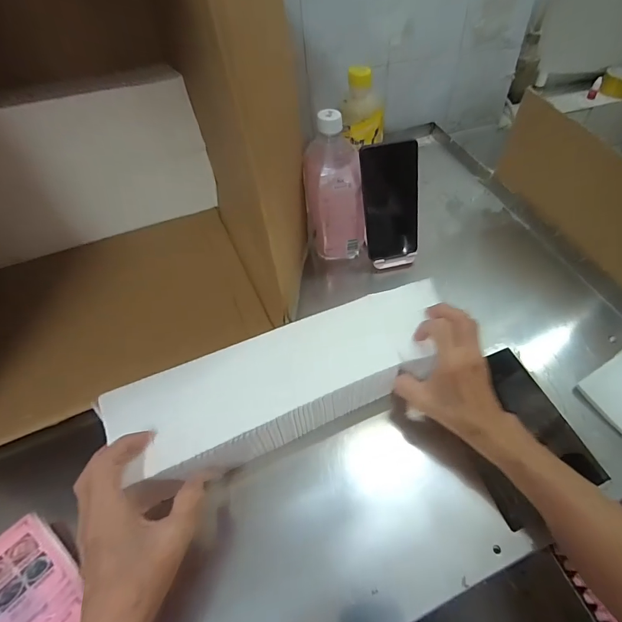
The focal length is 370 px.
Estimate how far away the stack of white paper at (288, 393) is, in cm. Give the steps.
Edge pixels: (103, 426), (438, 301)
Real size: about 39.3 cm
Size in pixels = sqrt((438 - 103)^2 + (426 - 301)^2) = 358 px
Distance from the camera = focal length * real size / size in pixels = 370 * 39.3 / 358 = 40.6 cm
